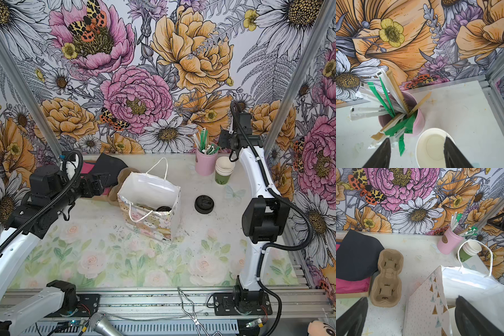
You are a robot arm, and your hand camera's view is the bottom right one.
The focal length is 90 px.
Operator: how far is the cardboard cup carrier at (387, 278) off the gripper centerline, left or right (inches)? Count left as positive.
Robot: +3.6
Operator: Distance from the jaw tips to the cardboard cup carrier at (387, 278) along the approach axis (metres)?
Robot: 0.216
